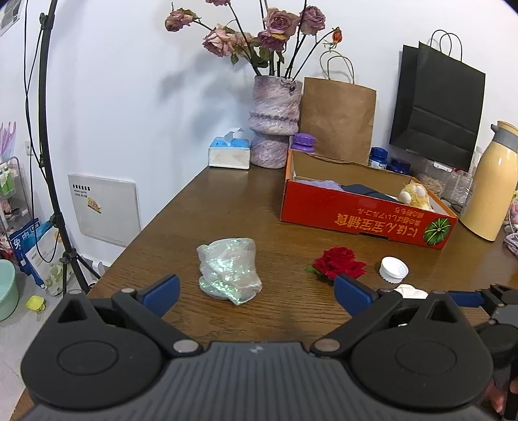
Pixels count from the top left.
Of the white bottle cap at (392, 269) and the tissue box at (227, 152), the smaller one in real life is the white bottle cap.
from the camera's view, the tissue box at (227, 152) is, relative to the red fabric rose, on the left.
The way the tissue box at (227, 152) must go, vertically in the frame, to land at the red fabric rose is down.
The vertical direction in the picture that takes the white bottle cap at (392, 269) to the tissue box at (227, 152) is up.
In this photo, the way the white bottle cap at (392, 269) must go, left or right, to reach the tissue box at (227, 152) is left.
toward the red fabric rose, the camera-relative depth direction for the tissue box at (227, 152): closer
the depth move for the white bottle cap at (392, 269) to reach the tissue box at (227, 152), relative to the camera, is farther
